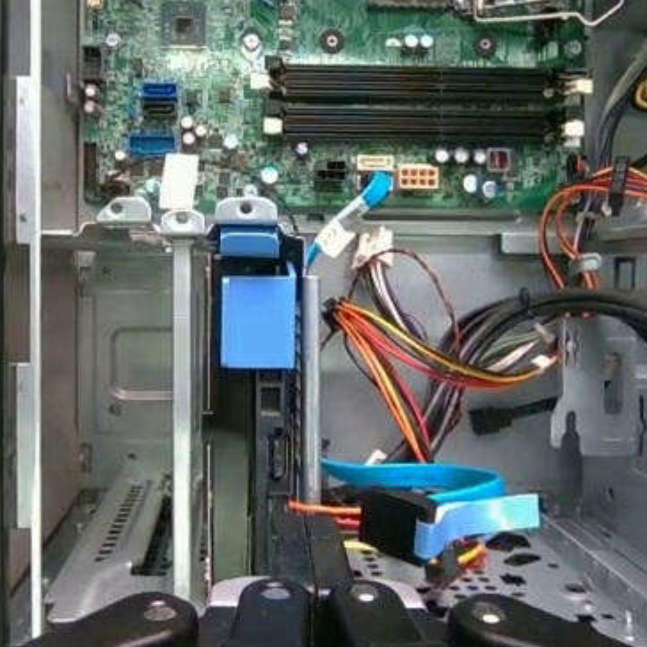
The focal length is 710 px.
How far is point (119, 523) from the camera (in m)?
0.28
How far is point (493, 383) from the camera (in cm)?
28.9
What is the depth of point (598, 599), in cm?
25.8
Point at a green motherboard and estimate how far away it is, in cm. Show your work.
Location: (279, 36)
Endpoints: (84, 25), (580, 25)
Apparent span = 580 - 84 = 496 px
Physical span ≈ 24.5 cm
Distance = focal length * physical span / apparent span = 710 * 24.5 / 496 = 35.1 cm
